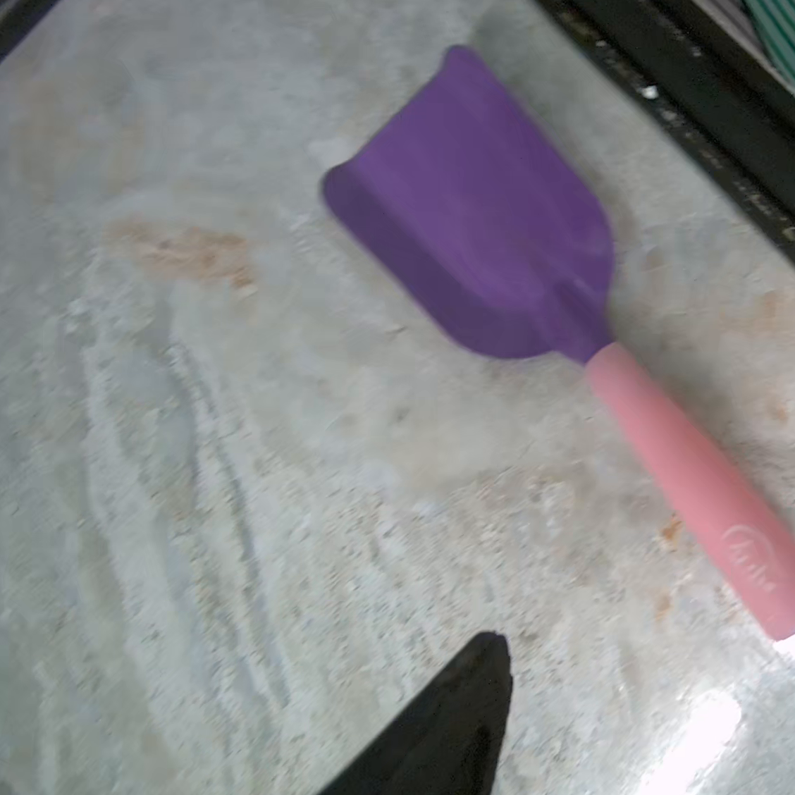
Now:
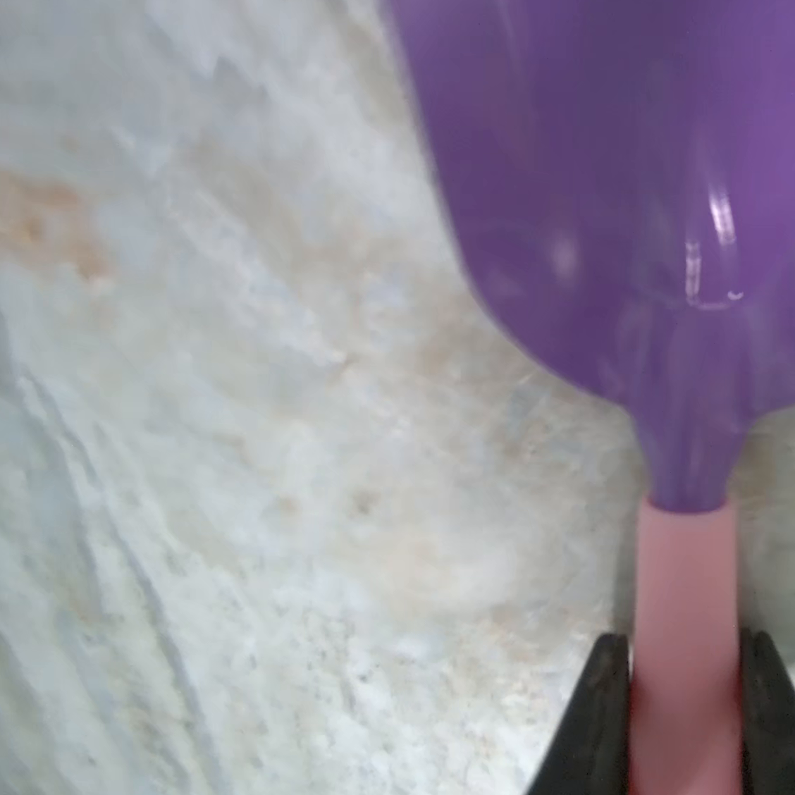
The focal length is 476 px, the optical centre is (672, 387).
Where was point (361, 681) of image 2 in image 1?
[385, 537]
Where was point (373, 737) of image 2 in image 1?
[388, 578]
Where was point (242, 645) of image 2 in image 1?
[301, 522]
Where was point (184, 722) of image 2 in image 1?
[243, 588]
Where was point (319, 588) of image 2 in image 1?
[363, 473]
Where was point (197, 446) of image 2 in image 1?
[293, 385]
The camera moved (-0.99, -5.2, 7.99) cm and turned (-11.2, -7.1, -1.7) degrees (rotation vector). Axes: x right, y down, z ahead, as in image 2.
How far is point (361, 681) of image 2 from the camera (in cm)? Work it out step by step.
In image 1: (385, 537)
Lens distortion: small, but non-square pixels can throw off triangulation
Depth by eye ≈ 11.2 cm
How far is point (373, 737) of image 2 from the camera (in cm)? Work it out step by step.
In image 1: (388, 578)
Lens distortion: small, but non-square pixels can throw off triangulation
Depth by eye ≈ 11.4 cm
